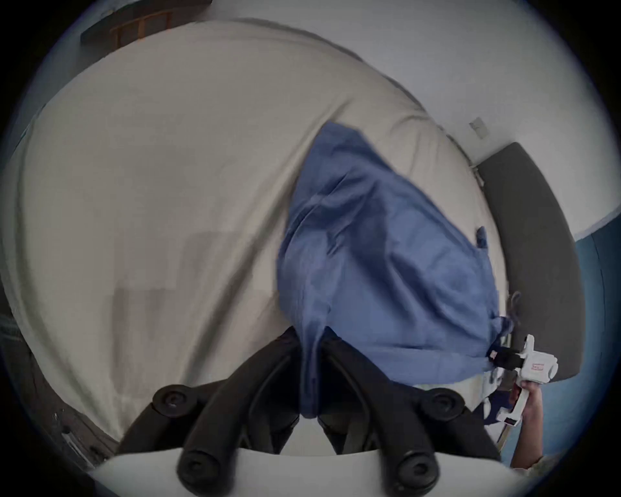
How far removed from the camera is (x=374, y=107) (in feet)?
1.039

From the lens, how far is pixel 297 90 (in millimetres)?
225

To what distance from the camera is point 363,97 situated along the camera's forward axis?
315 mm

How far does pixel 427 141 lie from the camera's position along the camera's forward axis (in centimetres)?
42.3

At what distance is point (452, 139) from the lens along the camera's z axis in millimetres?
913

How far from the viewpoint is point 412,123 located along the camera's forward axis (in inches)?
16.79

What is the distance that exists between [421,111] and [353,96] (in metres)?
0.756

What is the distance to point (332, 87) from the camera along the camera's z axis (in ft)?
0.875

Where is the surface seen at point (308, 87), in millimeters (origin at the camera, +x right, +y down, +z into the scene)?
(-3, -276, 235)

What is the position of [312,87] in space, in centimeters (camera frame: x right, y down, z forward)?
(0.4, -28.3, 24.0)

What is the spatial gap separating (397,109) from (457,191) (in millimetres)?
301

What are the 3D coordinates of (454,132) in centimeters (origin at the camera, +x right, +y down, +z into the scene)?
(101.7, -83.0, 85.9)

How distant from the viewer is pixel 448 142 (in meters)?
0.714

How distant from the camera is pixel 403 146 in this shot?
0.986 ft
